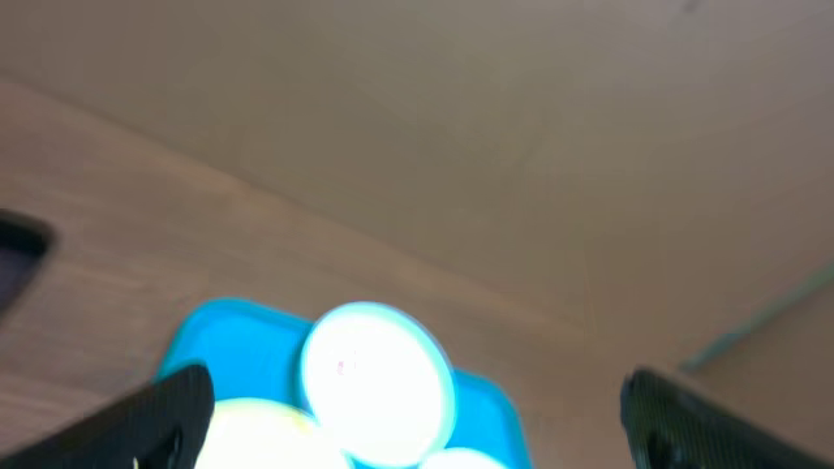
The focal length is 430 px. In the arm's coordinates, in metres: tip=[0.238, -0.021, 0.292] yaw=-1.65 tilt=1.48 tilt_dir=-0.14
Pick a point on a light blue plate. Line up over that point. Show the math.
Light blue plate: at (375, 383)
Going straight down, the gripper lands: below the image
Offset right in the image ≈ 0.127 m
Offset up in the image ≈ 0.244 m
Image right, in the arm's axes = (cos(yaw), sin(yaw)) = (cos(-1.65), sin(-1.65)) = (-0.079, -0.997)
Image up, in the arm's axes = (-sin(yaw), cos(yaw)) = (0.997, -0.079)
Move = offset right × image right + offset up × image up = 0.127 × (-0.079, -0.997) + 0.244 × (0.997, -0.079) = (0.233, -0.146) m
Target = tip + move = (0.238, -0.021) + (0.233, -0.146) = (0.471, -0.167) m
Length of the move = √(0.233² + (-0.146)²) = 0.275 m
Lined up to begin with (within 0.02 m)? 0.275 ≥ 0.02, so no
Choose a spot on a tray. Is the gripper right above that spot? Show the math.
Tray: at (236, 340)
Going straight down, the gripper lands: below the image
Offset right in the image ≈ -0.027 m
Offset up in the image ≈ 0.239 m
Image right, in the arm's axes = (cos(yaw), sin(yaw)) = (cos(-1.65), sin(-1.65)) = (-0.079, -0.997)
Image up, in the arm's axes = (-sin(yaw), cos(yaw)) = (0.997, -0.079)
Move = offset right × image right + offset up × image up = -0.027 × (-0.079, -0.997) + 0.239 × (0.997, -0.079) = (0.240, 0.008) m
Target = tip + move = (0.238, -0.021) + (0.240, 0.008) = (0.478, -0.013) m
Length of the move = √(0.240² + 0.008²) = 0.240 m
Lined up (within 0.02 m)? 0.240 ≥ 0.02, so no
